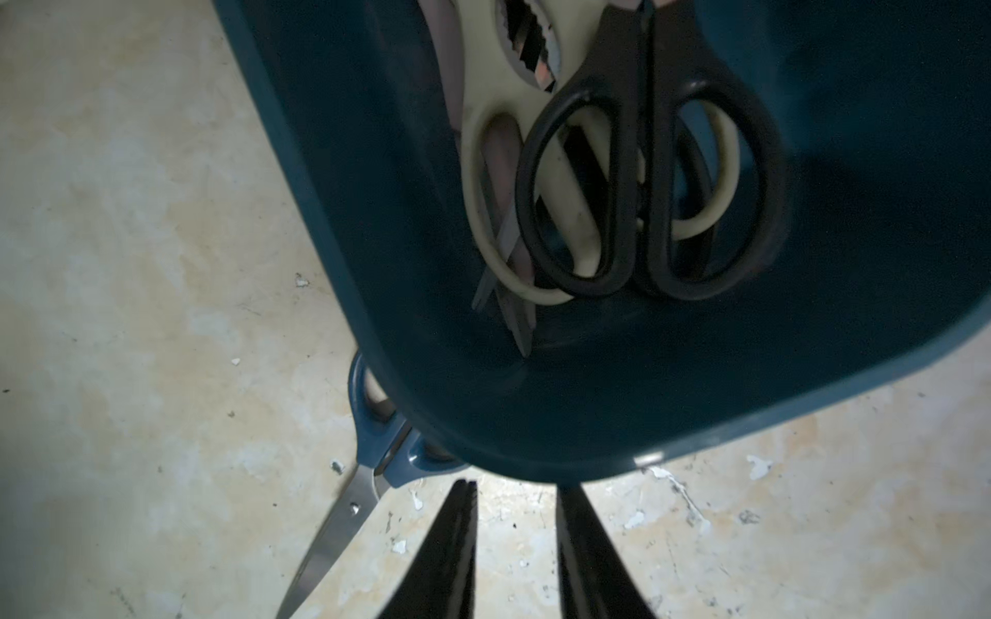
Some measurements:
Distance from the claw tips to the dark-blue-handled scissors at (x=397, y=458) is estimated at three inches.
